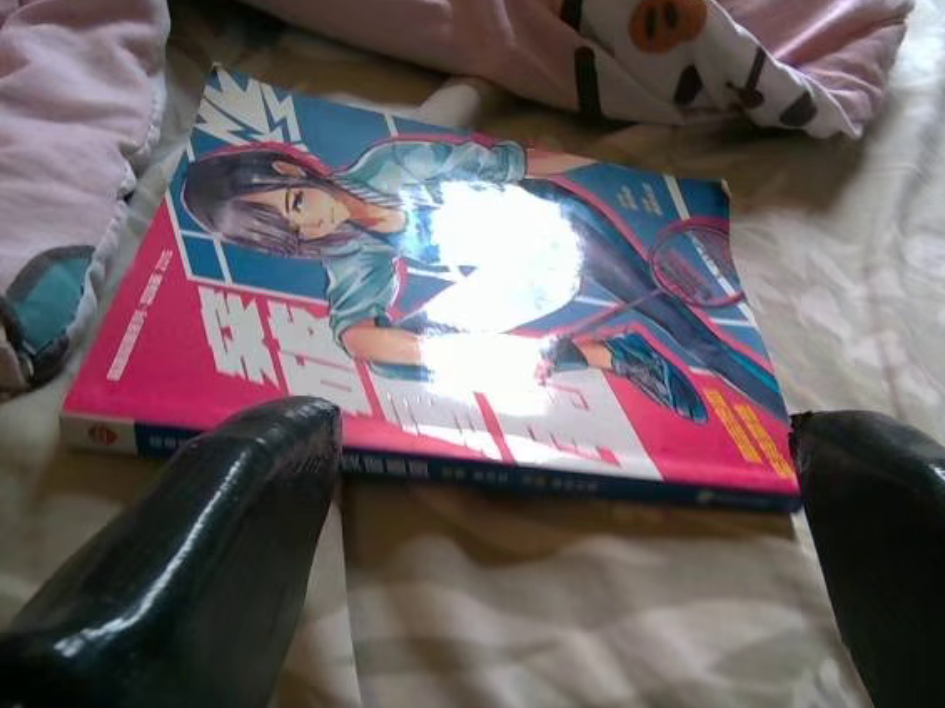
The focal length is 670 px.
Length of the book located at (x=518, y=316) (longest side)? Tell me briefly.
Answer:
It comes to about 20.3 centimetres.
How far is the book located at (x=518, y=316) located from the sheet located at (x=543, y=643)? Tell me briefly.
Answer:
It comes to 9.9 centimetres.
Which has the larger distance to the camera, the book located at (x=518, y=316) or the sheet located at (x=543, y=643)? Tell me briefly.
Answer:
The book, it's more distant.
